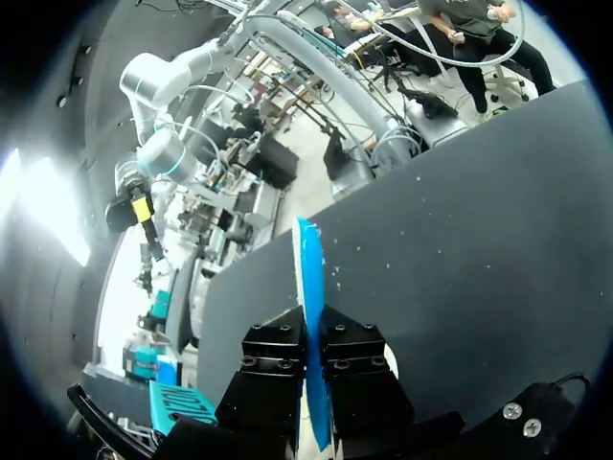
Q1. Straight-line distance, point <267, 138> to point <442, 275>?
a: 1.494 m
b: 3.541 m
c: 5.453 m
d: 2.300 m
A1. d

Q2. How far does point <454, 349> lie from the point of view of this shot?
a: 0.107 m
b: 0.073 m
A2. a

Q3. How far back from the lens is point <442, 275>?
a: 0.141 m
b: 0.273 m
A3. a

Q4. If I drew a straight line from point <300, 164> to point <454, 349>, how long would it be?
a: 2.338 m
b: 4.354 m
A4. a

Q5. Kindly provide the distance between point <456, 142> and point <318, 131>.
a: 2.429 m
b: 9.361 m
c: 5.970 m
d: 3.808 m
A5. a

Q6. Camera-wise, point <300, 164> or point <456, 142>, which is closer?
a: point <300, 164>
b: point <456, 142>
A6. b

